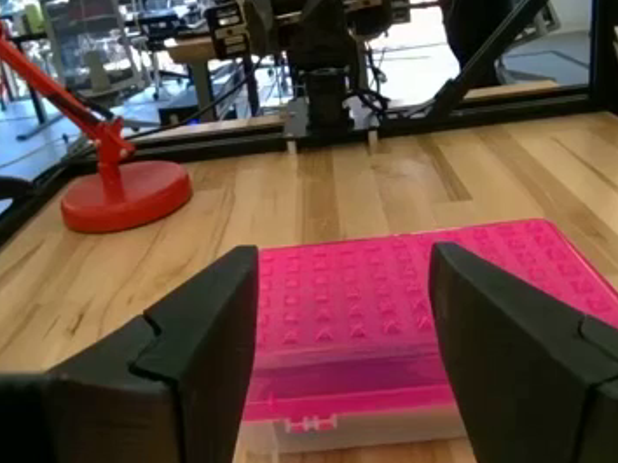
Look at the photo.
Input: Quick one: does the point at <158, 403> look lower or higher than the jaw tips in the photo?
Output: In the photo, the point at <158, 403> appears lower than the jaw tips.
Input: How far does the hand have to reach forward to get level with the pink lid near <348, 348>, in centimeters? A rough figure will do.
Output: Around 13 cm forward.
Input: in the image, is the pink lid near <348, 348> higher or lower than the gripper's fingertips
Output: The pink lid near <348, 348> is lower in the image.
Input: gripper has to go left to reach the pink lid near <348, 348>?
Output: No.
